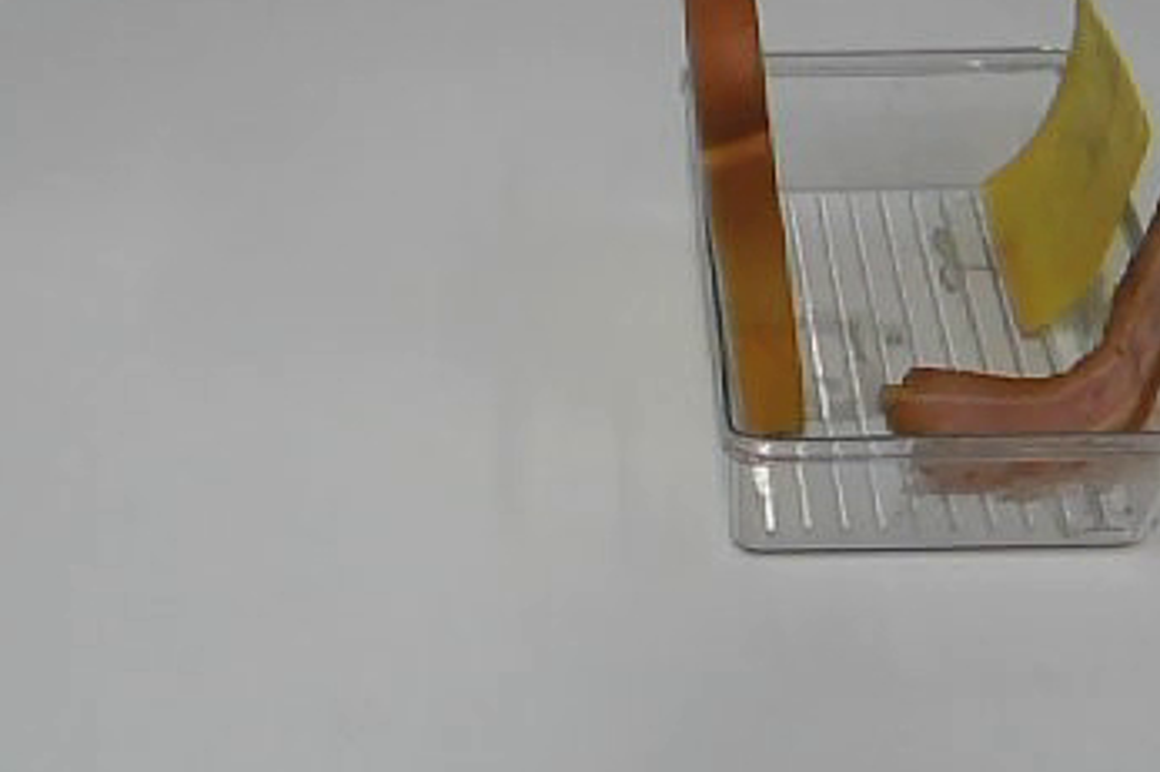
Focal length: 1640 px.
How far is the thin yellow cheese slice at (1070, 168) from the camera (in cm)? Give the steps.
Real span ≈ 8.4 cm
Edge pixels: (1010, 300), (1123, 54)
Apparent span = √((1123 − 1010)² + (300 − 54)²) = 271 px
Depth = focal length × real span / apparent span = 1640 × 8.4 / 271 = 50.8 cm
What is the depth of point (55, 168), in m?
0.599
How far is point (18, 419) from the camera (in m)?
0.513
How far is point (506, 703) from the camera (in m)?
0.445
